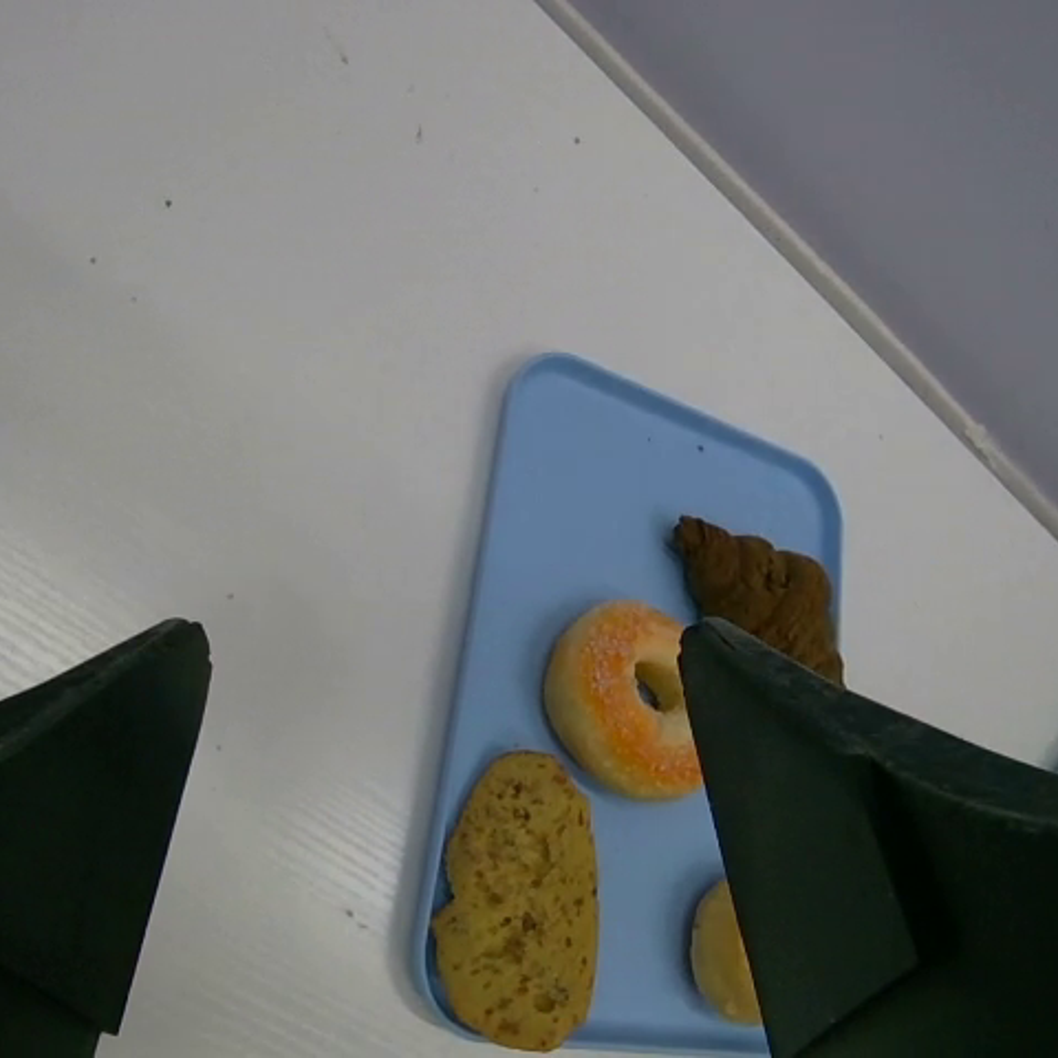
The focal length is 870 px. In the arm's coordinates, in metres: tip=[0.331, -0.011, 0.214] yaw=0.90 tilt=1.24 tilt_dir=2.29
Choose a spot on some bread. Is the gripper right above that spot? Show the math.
Bread: at (519, 926)
Where the gripper would land: (212, 731)
Offset right in the image ≈ 0.114 m
Offset up in the image ≈ -0.069 m
Image right, in the arm's axes = (cos(yaw), sin(yaw)) = (cos(0.90), sin(0.90)) = (0.622, 0.783)
Image up, in the arm's axes = (-sin(yaw), cos(yaw)) = (-0.783, 0.622)
Move = offset right × image right + offset up × image up = 0.114 × (0.622, 0.783) + (-0.069) × (-0.783, 0.622) = (0.125, 0.046) m
Goal = tip + move = (0.331, -0.011) + (0.125, 0.046) = (0.456, 0.035) m
Length of the move = √(0.125² + 0.046²) = 0.133 m
Lined up (within 0.02 m)? 0.133 ≥ 0.02, so no
